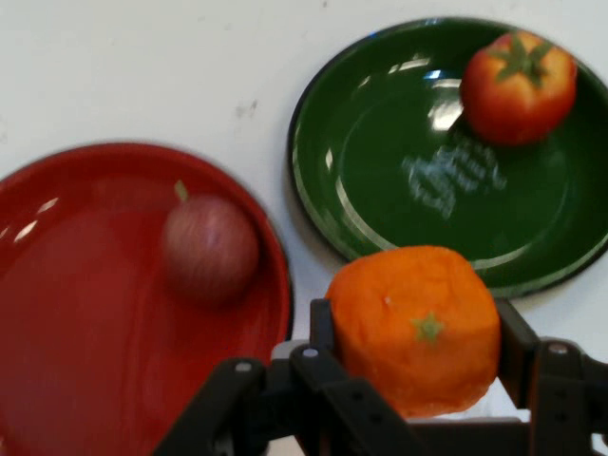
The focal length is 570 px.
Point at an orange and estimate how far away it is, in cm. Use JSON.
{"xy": [415, 328], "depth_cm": 15.4}
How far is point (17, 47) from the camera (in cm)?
50.2
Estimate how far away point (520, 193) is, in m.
0.396
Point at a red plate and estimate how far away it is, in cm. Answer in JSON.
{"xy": [76, 379], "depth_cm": 36.5}
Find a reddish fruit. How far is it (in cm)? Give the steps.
Pixel: (210, 249)
Edges: (205, 302), (216, 196)
Span in pixels = √((216 − 205)² + (302 − 196)²) = 107 px
Real span ≈ 6.6 cm
Depth = focal length × real span / span in pixels = 570 × 6.6 / 107 = 35.2 cm
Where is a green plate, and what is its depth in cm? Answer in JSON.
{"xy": [380, 170], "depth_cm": 41.2}
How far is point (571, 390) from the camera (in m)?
0.112
